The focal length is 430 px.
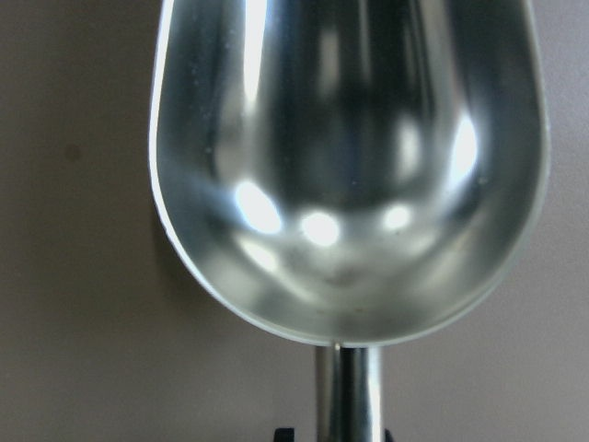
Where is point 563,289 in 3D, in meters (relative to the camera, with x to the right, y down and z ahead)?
(0.109, 0.029, 0.173)

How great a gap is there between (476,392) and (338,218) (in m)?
0.107

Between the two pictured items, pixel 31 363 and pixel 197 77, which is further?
pixel 31 363

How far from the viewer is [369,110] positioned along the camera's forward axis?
12.8 cm

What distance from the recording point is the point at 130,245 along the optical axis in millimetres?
141

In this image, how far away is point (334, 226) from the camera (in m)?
0.129

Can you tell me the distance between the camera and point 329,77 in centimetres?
12.6

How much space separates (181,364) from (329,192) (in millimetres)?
83

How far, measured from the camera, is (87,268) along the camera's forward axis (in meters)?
0.141

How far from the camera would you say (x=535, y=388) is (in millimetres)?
182

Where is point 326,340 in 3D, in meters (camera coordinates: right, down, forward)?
(0.008, 0.031, 0.110)

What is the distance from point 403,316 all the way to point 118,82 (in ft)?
0.362

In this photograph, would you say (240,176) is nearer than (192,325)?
Yes

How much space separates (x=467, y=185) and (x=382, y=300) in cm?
4.5

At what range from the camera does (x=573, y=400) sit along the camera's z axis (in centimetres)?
18.7

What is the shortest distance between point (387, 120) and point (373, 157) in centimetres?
1.2

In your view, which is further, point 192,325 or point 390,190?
point 192,325

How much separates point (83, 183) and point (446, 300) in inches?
4.65

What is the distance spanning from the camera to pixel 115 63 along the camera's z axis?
0.129 meters

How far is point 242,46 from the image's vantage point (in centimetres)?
12.3

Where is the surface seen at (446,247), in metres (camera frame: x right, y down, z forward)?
(0.046, 0.008, 0.129)
